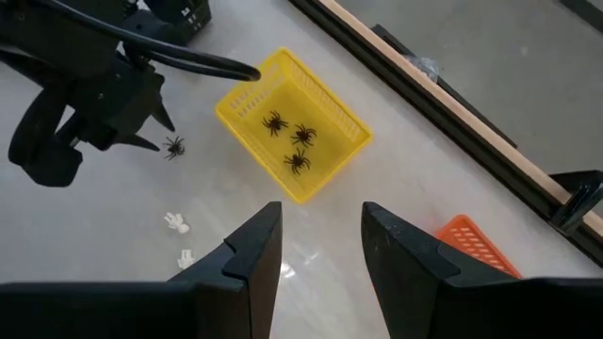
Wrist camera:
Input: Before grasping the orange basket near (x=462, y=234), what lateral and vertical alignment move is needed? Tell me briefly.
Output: Translate 168 mm right and 132 mm down.
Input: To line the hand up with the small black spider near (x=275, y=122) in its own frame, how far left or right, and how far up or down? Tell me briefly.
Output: It's 42 mm left and 29 mm down.
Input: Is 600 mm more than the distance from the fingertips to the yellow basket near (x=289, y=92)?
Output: Yep.
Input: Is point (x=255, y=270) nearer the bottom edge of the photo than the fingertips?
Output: Yep.
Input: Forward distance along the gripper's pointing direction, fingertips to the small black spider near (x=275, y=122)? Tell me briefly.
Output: Looks like 296 mm.
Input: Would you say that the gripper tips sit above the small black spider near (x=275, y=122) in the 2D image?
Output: Nope.
